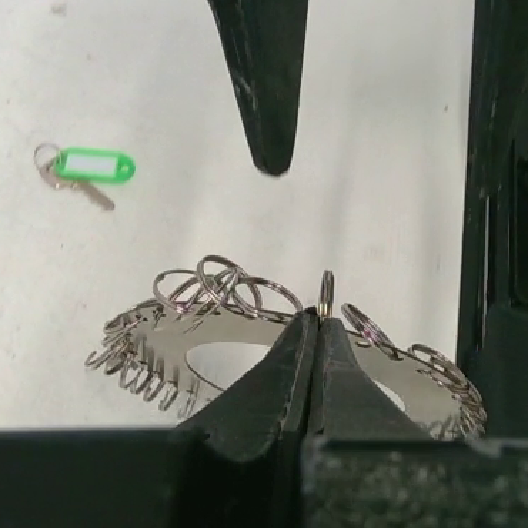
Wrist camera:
[INFO] Euclidean distance to the green-tagged key at (76,163) from fingertips: 272 mm
